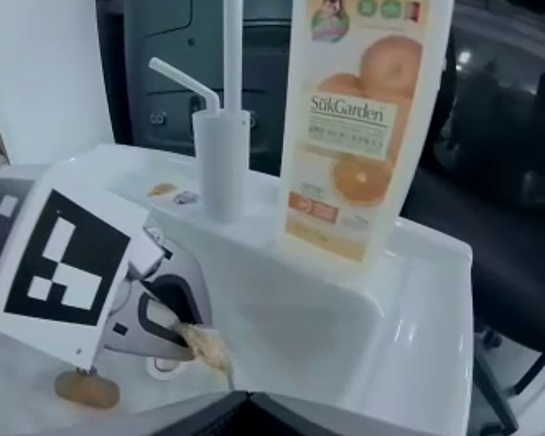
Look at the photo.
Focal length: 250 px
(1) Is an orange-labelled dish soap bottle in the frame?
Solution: yep
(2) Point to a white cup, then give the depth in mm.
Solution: (218, 158), 243mm
